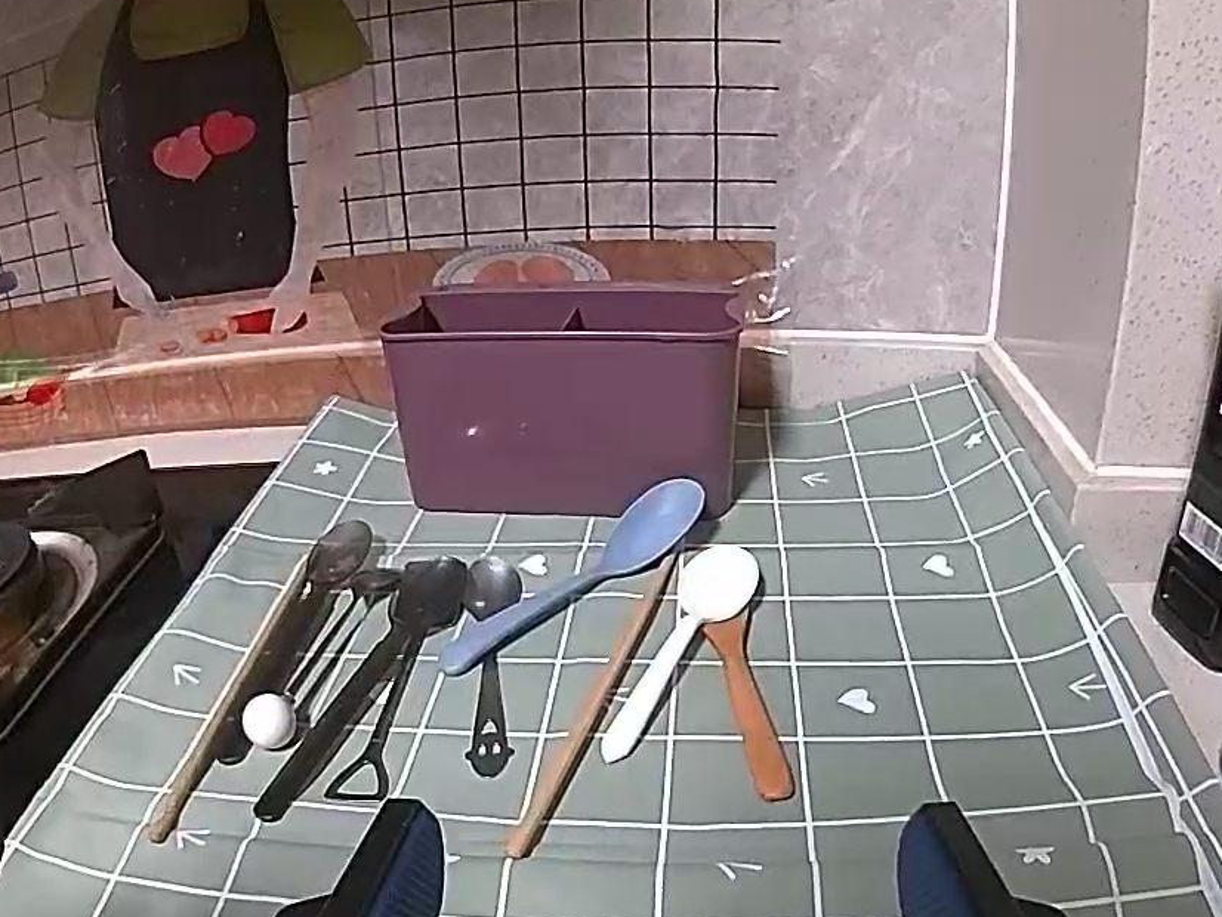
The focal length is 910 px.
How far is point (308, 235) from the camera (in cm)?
55.5
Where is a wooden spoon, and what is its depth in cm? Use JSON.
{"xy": [765, 760], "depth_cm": 32.6}
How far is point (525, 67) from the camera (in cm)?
49.4
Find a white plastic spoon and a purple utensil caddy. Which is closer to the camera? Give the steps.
White plastic spoon: pixel (716, 580), depth ≈ 40.8 cm
Purple utensil caddy: pixel (561, 400), depth ≈ 45.1 cm
Depths: 40.8 < 45.1
Answer: white plastic spoon
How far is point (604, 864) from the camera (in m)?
0.290
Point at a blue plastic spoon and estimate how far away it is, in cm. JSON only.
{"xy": [667, 513], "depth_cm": 44.2}
